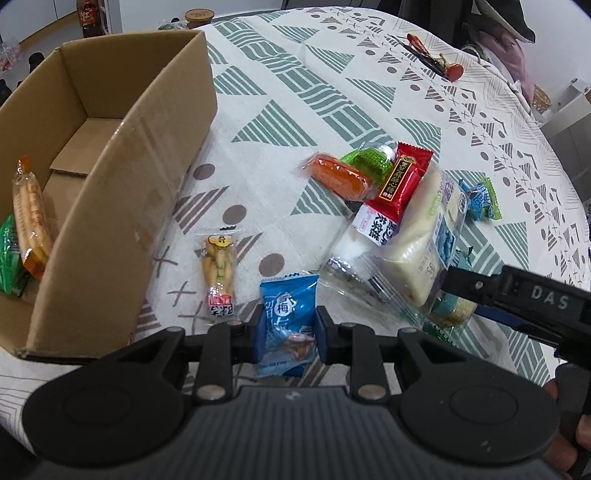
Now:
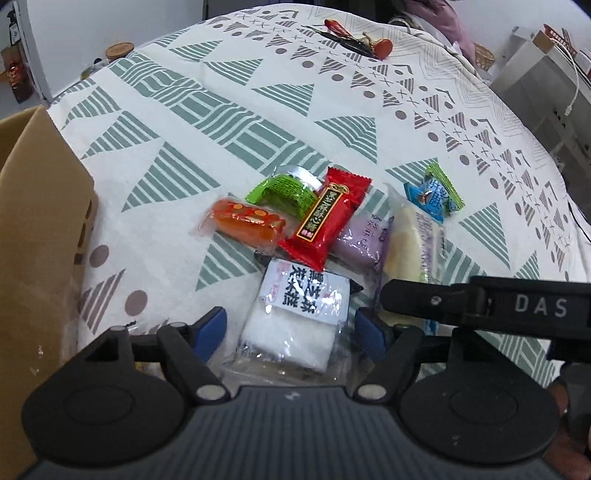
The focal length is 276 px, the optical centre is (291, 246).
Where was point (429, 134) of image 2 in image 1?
[482, 153]
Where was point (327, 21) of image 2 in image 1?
[409, 35]
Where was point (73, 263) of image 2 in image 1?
[185, 167]
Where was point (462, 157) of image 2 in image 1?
[505, 179]
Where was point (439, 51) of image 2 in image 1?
[501, 85]
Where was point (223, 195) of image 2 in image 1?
[320, 152]
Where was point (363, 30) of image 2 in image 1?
[440, 51]
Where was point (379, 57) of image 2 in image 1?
[450, 79]
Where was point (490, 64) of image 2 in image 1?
[546, 108]
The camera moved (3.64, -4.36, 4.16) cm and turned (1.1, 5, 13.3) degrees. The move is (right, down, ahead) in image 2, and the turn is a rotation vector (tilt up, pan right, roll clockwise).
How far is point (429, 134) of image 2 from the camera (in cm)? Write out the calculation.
Same point in image 1: (482, 153)
Lens distortion: too large to triangulate
Depth by eye ≈ 28.3 cm
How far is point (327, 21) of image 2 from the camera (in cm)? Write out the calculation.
Same point in image 1: (409, 35)
Lens distortion: too large to triangulate
Depth by eye ≈ 39.1 cm
